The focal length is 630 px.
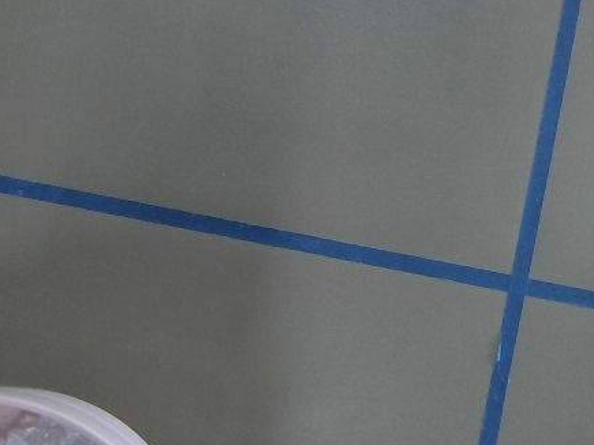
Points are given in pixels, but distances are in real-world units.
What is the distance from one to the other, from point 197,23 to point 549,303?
10.23 inches

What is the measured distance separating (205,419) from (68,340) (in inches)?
3.52

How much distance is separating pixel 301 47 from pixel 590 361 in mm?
246

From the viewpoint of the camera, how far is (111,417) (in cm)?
31.1

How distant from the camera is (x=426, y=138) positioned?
36.1 cm

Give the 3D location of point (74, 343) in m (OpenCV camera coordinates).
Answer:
(-0.126, 0.068, 0.366)

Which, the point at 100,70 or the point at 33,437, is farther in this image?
the point at 100,70

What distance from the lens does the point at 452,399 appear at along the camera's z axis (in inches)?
14.33

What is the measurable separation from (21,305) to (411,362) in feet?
0.736

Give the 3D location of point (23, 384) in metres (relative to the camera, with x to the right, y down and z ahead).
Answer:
(-0.154, 0.091, 0.367)

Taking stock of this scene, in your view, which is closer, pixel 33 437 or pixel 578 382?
pixel 33 437

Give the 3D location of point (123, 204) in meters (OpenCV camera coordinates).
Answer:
(-0.099, -0.011, 0.365)

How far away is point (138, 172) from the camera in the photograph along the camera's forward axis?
36.4 centimetres

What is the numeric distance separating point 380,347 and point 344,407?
3.9 centimetres

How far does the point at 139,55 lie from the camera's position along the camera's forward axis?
363 mm

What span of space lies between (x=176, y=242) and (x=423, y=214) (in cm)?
14.3

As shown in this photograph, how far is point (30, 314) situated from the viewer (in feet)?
1.202

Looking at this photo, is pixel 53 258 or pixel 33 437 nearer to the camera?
pixel 33 437

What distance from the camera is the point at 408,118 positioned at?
0.361 m

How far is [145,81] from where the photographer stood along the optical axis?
0.363 meters

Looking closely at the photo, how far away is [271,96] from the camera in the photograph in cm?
36.2
